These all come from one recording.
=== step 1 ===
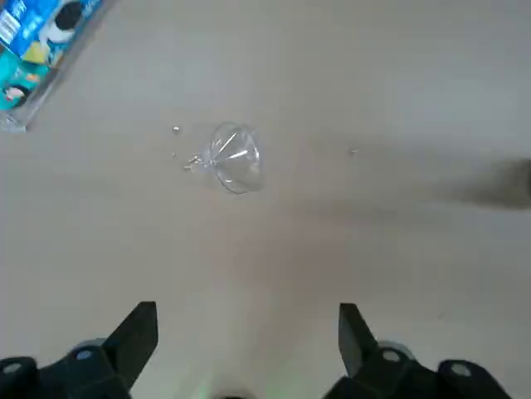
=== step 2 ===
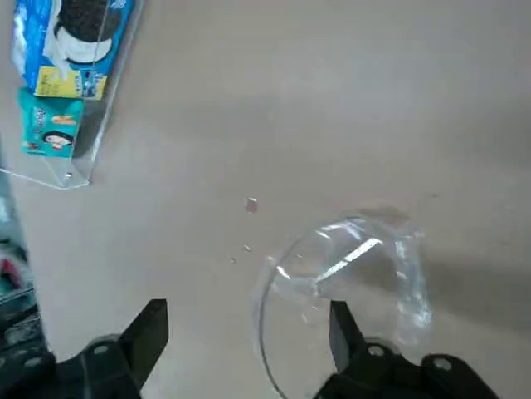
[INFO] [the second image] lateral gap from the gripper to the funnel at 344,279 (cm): right 6.3
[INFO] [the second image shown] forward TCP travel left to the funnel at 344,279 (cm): 7.9
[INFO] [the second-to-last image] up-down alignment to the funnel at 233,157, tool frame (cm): up 7.9
